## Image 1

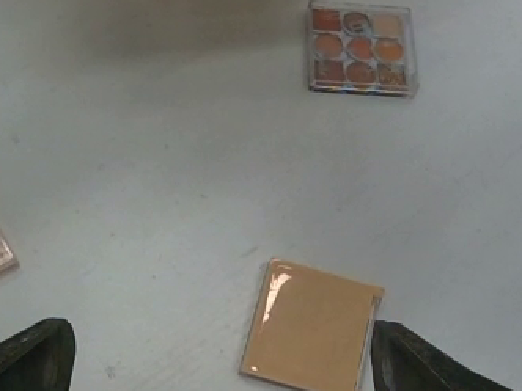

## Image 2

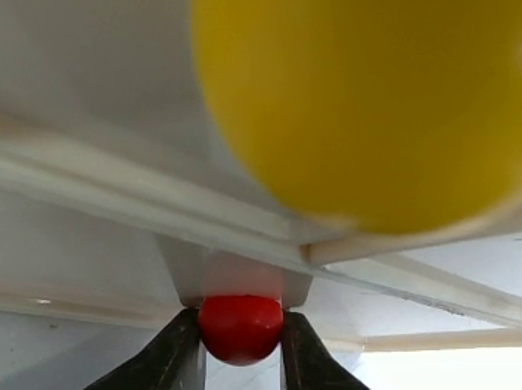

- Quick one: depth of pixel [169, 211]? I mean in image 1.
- It's about 35.9cm away.
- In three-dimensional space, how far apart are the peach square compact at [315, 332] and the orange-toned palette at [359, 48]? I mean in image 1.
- I get 19.7cm.
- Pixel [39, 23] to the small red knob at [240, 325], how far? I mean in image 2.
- They're about 9.4cm apart.
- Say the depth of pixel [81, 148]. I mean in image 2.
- Pixel [81, 148] sits about 5.5cm away.
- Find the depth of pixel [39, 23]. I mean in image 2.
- Pixel [39, 23] sits about 4.0cm away.
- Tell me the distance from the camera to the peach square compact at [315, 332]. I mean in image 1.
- The camera is 33.3cm from the peach square compact at [315, 332].
